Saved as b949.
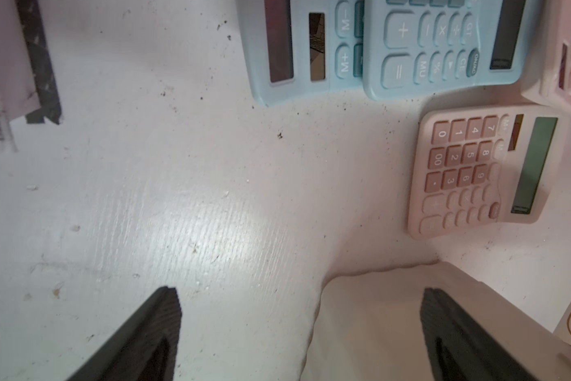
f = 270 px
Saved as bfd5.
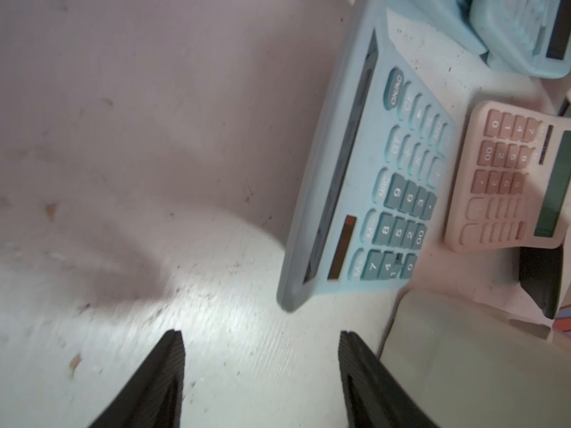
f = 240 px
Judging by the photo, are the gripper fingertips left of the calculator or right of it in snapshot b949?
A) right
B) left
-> B) left
